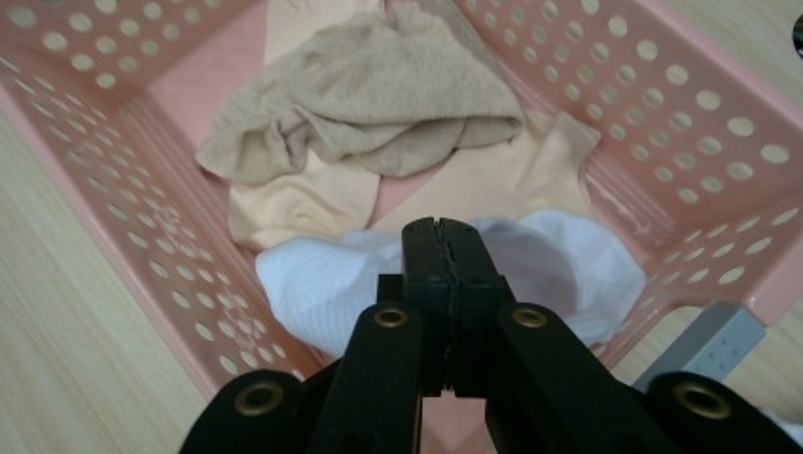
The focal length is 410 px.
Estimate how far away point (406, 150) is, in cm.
21.9
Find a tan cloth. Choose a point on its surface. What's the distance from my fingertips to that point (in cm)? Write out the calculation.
Where the fingertips would meet: at (433, 250), depth ≈ 11.2 cm
Tan cloth: at (383, 95), depth ≈ 21.0 cm
Forward = object depth - fingertip depth = 21.0 - 11.2 = 9.8 cm
Right of the fingertips ≈ -1.8 cm
Down from the fingertips ≈ -7.4 cm
Straight-line distance = sqrt(forward^2 + right^2 + down^2) = sqrt(9.8^2 + (-1.8)^2 + (-7.4)^2) = 12.4 cm
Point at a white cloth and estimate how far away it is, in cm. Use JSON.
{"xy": [586, 267], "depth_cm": 18.7}
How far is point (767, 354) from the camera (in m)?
0.200
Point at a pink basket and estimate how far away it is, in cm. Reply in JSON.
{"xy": [124, 70], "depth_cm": 22.9}
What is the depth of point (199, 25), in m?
0.241
